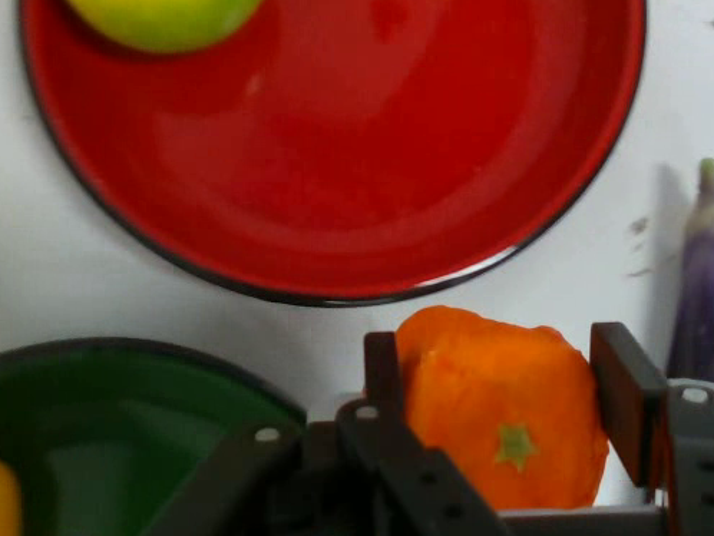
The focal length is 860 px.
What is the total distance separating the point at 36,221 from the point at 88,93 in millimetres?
56

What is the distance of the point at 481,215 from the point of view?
1.173 feet

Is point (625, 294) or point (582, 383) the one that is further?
point (625, 294)

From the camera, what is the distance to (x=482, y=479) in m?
0.173

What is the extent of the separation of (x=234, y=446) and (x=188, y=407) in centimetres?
19.0

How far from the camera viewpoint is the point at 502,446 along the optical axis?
6.87 inches

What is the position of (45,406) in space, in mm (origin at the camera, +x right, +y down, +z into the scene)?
(-114, 51, 320)

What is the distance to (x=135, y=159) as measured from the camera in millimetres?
349

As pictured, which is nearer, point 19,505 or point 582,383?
point 582,383

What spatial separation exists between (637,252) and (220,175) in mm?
182

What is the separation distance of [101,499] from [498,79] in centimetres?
23.7

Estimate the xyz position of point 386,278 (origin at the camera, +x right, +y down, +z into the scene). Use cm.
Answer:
(1.2, 0.4, 34.3)

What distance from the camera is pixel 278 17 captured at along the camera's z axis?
0.377 m

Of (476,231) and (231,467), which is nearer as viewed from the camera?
(231,467)

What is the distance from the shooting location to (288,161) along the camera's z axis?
36.4 centimetres

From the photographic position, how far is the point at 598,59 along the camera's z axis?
36.4 cm

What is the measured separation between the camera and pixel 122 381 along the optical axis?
0.318m

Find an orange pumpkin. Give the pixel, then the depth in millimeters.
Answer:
[501, 424], 176 millimeters
